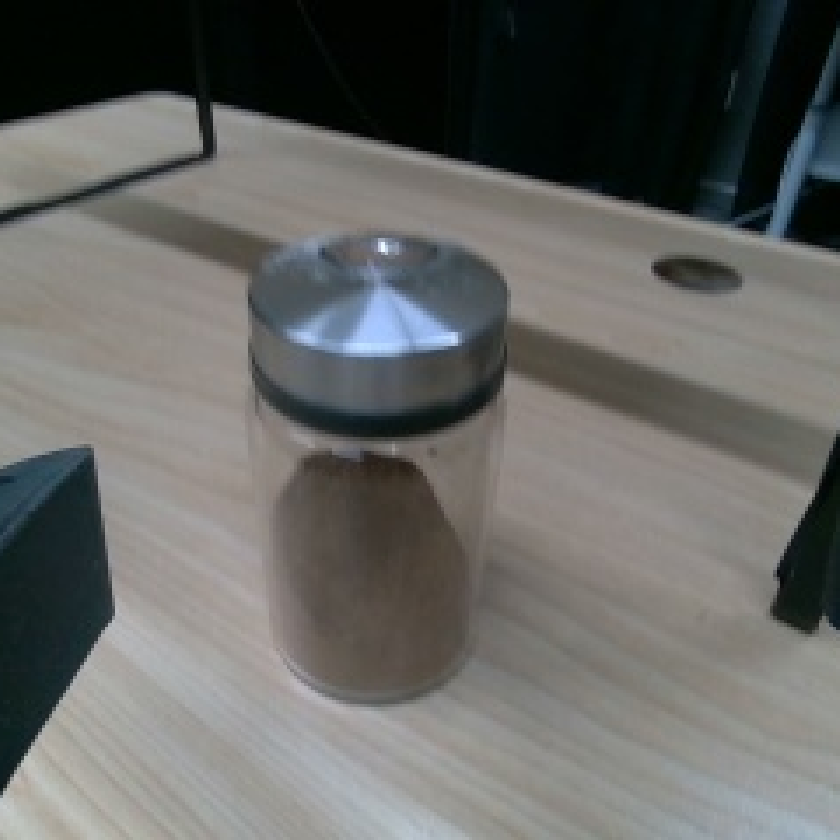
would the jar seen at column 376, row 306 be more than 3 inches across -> No.
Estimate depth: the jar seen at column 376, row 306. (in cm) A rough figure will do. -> 16 centimetres.
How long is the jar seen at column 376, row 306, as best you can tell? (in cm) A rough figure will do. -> 12 centimetres.
